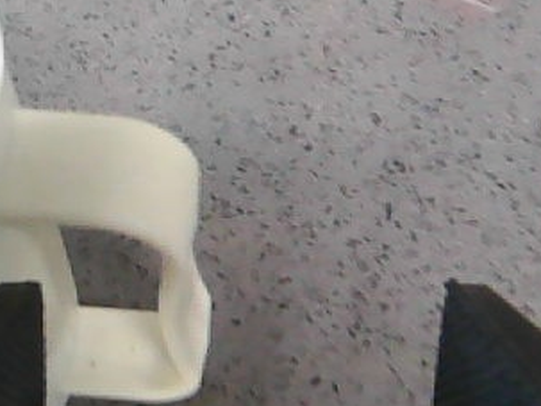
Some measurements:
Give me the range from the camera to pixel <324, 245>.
I'd estimate 21.5 cm.
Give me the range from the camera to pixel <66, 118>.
I'd estimate 12.8 cm.
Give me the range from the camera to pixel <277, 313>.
I'd estimate 20.6 cm.
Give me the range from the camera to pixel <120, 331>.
I'd estimate 18.7 cm.
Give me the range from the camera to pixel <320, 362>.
I'd estimate 20.0 cm.
